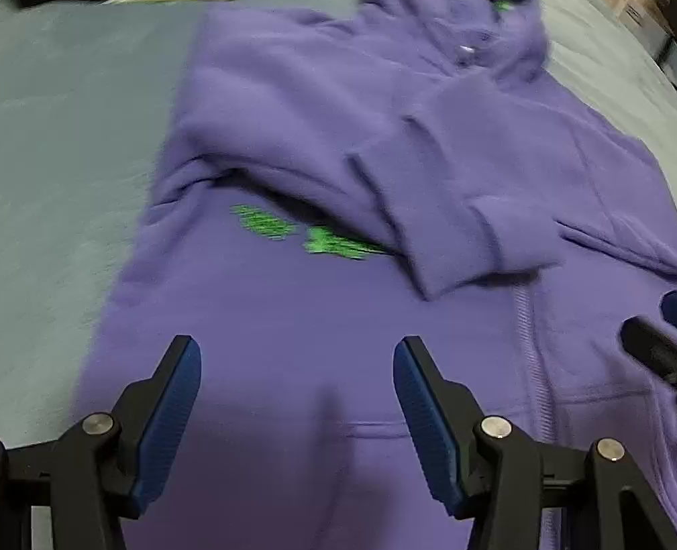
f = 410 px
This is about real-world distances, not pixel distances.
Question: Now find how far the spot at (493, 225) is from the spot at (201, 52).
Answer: That's roughly 0.215 m.

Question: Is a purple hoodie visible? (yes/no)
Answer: yes

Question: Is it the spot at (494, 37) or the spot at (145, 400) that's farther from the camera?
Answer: I think the spot at (494, 37).

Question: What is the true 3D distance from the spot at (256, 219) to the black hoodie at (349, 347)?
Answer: I can't see the black hoodie here.

